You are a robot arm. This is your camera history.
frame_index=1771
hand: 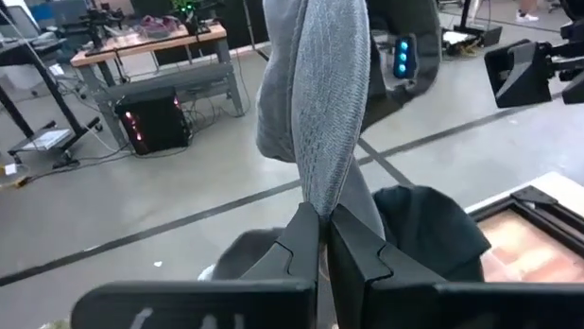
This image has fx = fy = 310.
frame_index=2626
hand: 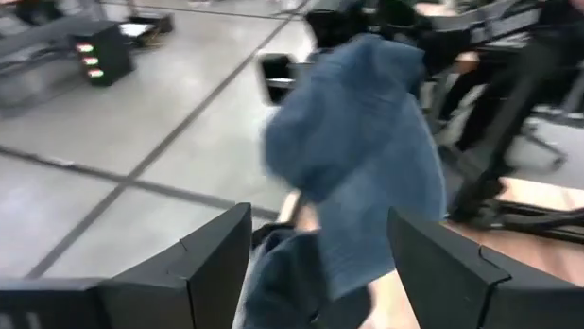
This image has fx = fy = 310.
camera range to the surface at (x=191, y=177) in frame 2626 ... 203 cm
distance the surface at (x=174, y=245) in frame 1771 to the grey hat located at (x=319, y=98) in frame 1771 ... 195 cm
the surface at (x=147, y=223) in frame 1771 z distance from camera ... 204 cm
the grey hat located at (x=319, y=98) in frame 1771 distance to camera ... 11 cm
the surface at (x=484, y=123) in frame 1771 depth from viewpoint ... 251 cm
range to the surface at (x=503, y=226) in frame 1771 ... 61 cm
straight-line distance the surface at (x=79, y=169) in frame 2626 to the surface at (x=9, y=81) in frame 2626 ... 130 cm
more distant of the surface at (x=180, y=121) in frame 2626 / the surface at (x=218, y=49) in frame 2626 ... the surface at (x=218, y=49) in frame 2626
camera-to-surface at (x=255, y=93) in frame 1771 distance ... 361 cm
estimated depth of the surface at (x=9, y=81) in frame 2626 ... 262 cm
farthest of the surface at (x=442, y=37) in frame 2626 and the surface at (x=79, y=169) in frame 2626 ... the surface at (x=79, y=169) in frame 2626
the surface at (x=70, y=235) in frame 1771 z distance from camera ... 204 cm
